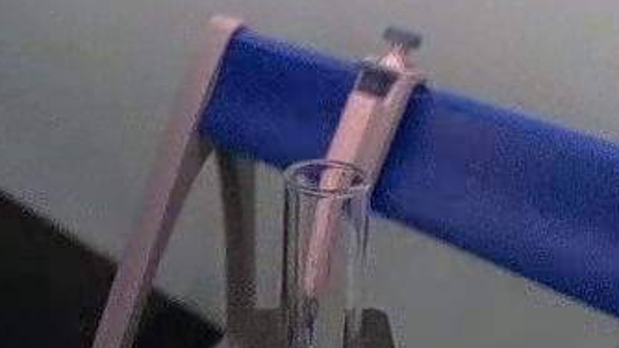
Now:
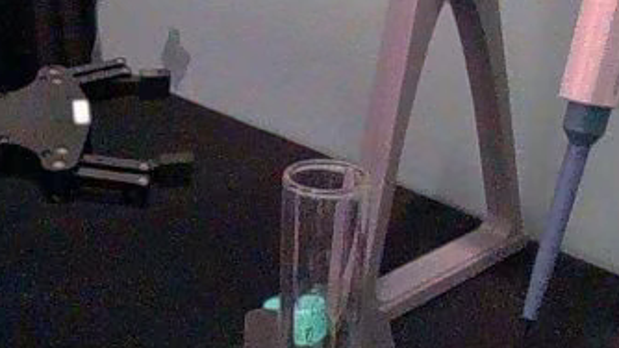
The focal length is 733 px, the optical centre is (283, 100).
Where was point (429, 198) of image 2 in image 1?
[178, 306]
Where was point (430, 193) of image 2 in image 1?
[180, 300]
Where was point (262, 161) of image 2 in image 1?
[24, 248]
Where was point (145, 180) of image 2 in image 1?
out of view
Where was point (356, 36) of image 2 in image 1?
[134, 140]
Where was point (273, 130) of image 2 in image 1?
[41, 211]
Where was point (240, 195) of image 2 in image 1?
out of view
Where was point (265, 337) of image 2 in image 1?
on the gripper
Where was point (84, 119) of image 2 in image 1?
out of view
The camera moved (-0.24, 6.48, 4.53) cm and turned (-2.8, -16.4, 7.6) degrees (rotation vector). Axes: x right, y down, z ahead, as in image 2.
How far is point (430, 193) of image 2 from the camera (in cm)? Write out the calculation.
Same point in image 1: (180, 300)
Lens distortion: small
Corrected for the turn = (180, 300) rotated by (2.8, 16.4, -7.6) degrees = (416, 261)
Parallax in y = 261 - 193 = 68 px
Pixels from centre = 261 - 100 = 161 px
Depth = (focal length * move down - pixels from centre * move ahead) / parallax = (733 * 6.48 - 161 * 4.53) / 68 = (4749.84 - 729.33) / 68 = 4020.51 / 68 = 59.1 cm
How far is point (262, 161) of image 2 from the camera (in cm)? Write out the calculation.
Same point in image 1: (24, 248)
Lens distortion: small
Corrected for the turn = (24, 248) rotated by (2.8, 16.4, -7.6) degrees = (262, 222)
Parallax in y = 222 - 161 = 61 px
Pixels from centre = 222 - 100 = 122 px
Depth = (focal length * move down - pixels from centre * move ahead) / parallax = (733 * 6.48 - 122 * 4.53) / 61 = (4749.84 - 552.66) / 61 = 4197.18 / 61 = 68.8 cm
